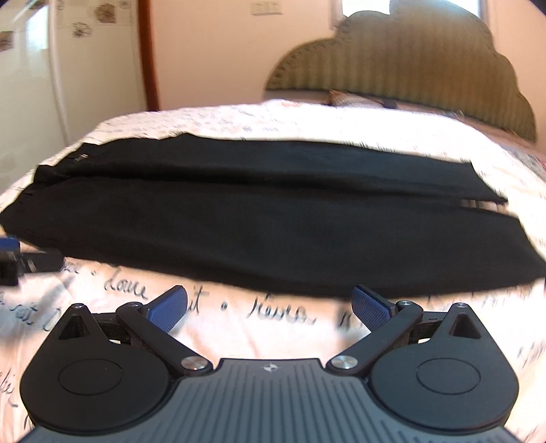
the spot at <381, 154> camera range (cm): 37.0
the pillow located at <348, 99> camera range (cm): 112.0
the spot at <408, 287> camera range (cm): 17.5
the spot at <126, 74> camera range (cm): 114.7
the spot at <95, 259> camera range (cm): 20.9
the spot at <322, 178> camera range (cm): 28.9
